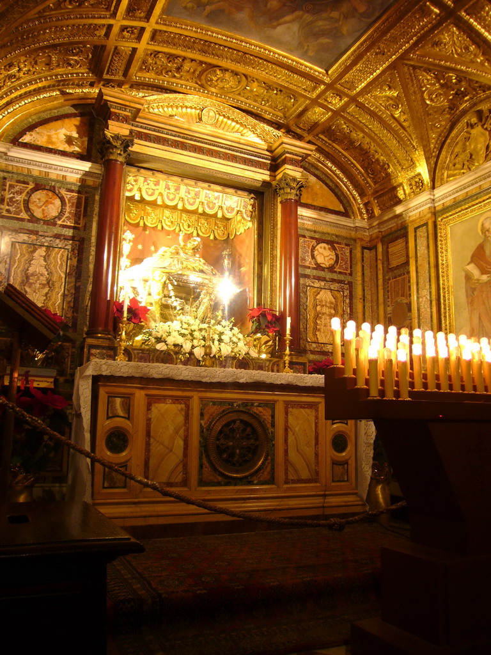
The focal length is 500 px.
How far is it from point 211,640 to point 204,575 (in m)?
0.67

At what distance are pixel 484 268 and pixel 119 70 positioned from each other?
18.1 ft

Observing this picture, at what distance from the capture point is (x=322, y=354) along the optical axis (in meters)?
7.70

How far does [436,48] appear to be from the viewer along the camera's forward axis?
243 inches

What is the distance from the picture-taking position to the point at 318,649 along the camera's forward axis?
230cm

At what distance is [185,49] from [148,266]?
285 centimetres

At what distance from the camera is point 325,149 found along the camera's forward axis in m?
8.18

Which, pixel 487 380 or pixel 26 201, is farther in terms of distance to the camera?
pixel 26 201

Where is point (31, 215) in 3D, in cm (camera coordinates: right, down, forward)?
(-269, -140, 635)

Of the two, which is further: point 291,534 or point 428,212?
point 428,212

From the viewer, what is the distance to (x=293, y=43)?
6.47 meters

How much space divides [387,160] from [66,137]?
4.78 meters

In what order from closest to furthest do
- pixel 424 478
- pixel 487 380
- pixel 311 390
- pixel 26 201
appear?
pixel 424 478
pixel 487 380
pixel 311 390
pixel 26 201

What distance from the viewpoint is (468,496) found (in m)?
2.13

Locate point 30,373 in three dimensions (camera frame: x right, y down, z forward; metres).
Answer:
(-2.49, 0.53, 5.83)

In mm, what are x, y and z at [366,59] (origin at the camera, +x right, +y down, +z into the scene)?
(1559, -3470, 6527)

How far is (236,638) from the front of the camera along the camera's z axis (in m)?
2.38

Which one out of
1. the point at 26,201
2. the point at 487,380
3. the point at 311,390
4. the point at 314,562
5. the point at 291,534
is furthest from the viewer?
the point at 26,201

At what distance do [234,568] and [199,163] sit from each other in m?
5.45

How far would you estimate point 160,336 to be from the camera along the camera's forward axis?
541 centimetres

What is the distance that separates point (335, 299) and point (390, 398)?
5838mm

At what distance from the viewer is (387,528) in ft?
15.3

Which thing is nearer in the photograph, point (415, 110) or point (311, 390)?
point (311, 390)
